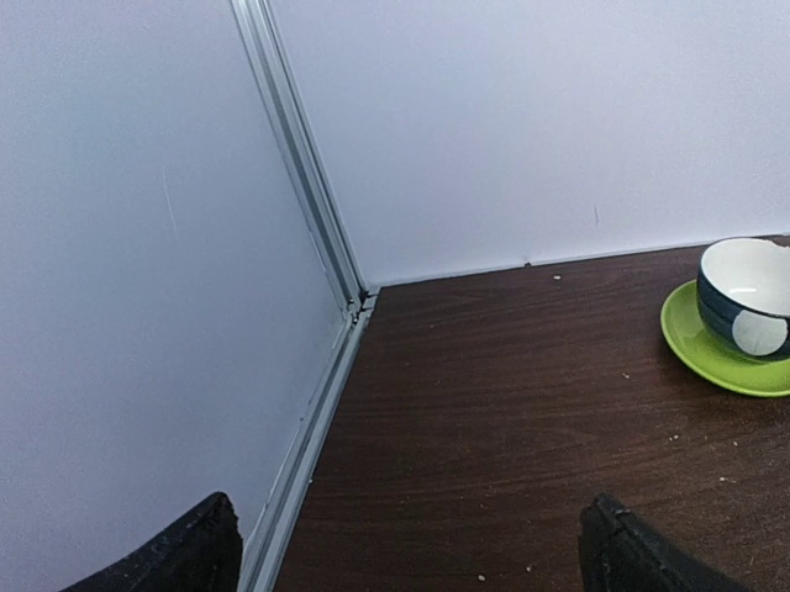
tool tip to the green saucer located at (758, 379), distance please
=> 0.284 m
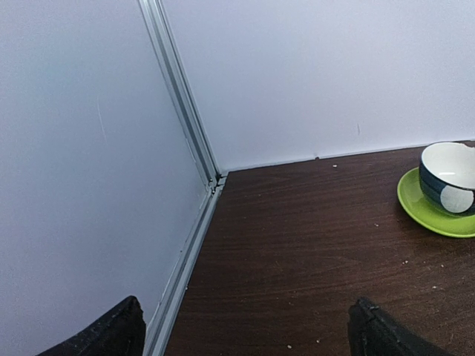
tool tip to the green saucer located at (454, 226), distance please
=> 0.288 m
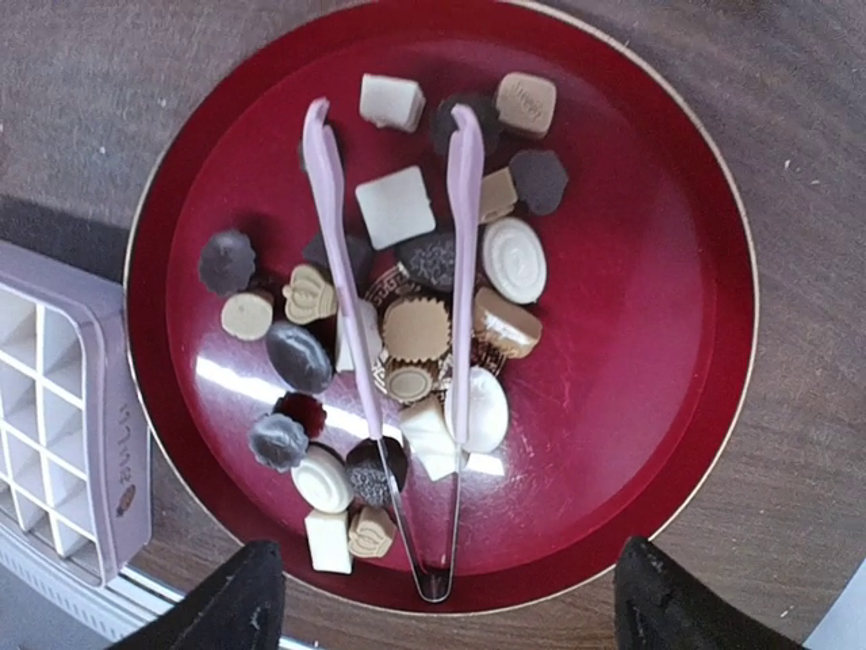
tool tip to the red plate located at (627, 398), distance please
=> 0.150 m
